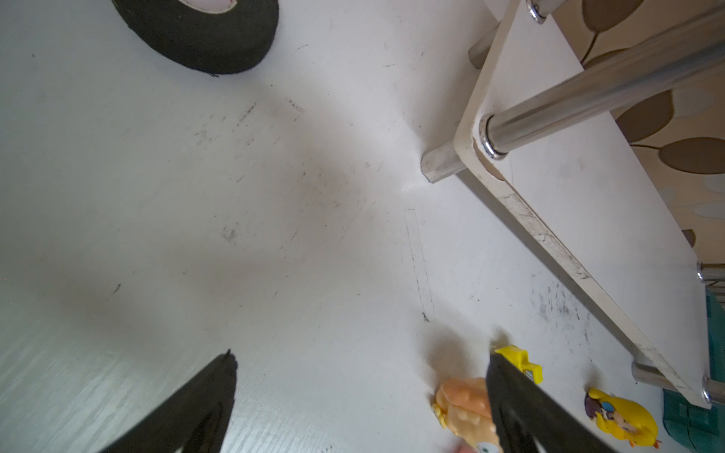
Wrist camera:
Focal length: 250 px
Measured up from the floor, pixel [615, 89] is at 129 mm.
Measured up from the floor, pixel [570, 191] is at 65 mm.
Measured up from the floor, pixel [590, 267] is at 64 mm.
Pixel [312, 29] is 0 mm above the floor.
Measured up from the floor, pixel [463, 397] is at 33 mm.
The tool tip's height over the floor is 77 mm.
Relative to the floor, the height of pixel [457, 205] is 0 mm.
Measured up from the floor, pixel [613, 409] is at 19 mm.
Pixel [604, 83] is 126 mm above the floor.
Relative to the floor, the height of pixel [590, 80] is 121 mm.
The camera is 168 mm above the floor.
